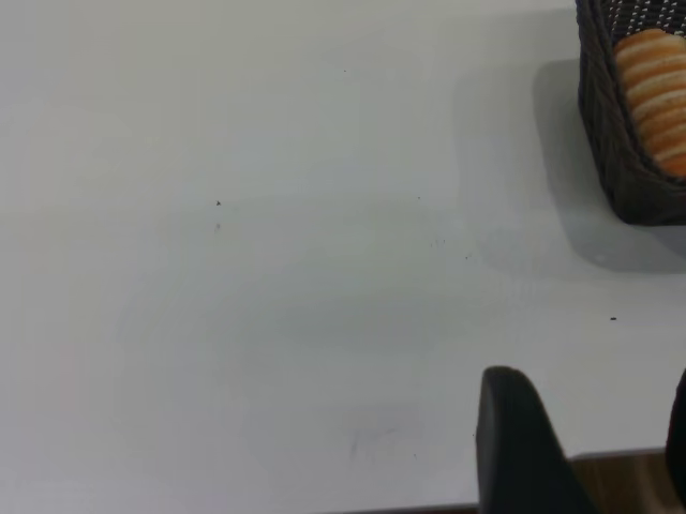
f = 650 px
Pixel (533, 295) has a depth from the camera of 47.0 cm.
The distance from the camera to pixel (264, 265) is 48.6 cm.
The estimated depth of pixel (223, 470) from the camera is 42.1 cm.
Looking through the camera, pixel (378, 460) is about 42.1 cm away.
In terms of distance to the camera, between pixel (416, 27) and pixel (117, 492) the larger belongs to pixel (416, 27).
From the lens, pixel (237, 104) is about 55.5 cm away.
